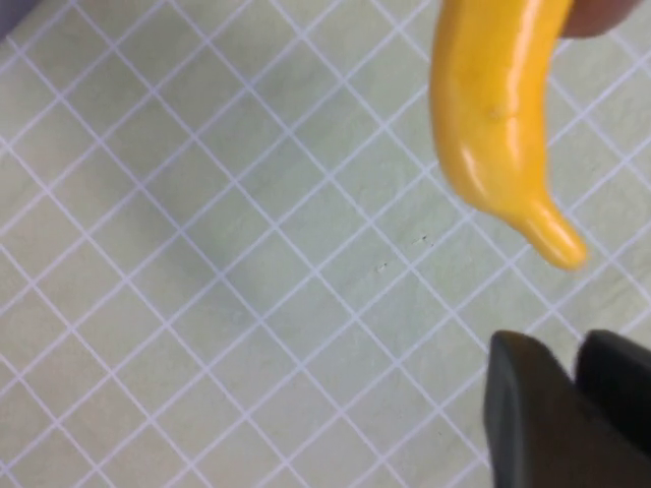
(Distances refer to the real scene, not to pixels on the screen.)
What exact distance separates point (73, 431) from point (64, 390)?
1.10 inches

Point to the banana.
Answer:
[498, 133]

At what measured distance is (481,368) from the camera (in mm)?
401

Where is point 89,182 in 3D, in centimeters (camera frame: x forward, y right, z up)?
(42.3, -15.9, 5.1)

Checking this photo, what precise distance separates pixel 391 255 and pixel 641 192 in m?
0.163

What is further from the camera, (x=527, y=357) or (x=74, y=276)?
(x=74, y=276)

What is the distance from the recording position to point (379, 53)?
1.356 feet

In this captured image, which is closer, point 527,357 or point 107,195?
point 527,357

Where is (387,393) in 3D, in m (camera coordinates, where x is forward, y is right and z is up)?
(0.405, 0.043, -0.089)

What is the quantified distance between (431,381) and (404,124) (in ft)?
0.560

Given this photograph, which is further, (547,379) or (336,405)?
(336,405)

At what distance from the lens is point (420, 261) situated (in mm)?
406

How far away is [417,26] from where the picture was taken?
41.2 centimetres

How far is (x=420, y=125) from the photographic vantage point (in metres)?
0.410

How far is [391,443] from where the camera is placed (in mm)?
404

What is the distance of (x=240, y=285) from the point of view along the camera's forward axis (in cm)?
41.3

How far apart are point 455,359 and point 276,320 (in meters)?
0.120

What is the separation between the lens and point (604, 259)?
398mm
